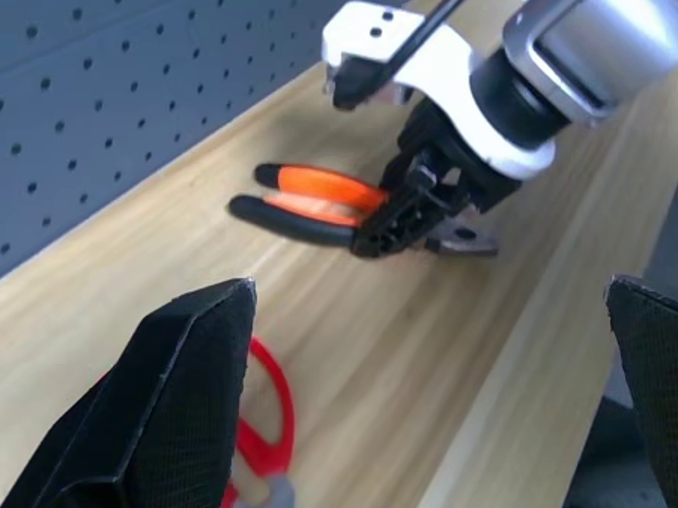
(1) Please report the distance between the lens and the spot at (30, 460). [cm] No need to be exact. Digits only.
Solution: 7
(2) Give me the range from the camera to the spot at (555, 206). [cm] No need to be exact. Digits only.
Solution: 39
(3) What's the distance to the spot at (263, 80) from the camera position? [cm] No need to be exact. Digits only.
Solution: 44
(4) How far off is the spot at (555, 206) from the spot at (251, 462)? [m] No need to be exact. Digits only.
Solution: 0.25
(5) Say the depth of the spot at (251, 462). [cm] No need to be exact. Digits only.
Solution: 26
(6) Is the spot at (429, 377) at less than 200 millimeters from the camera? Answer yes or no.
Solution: No
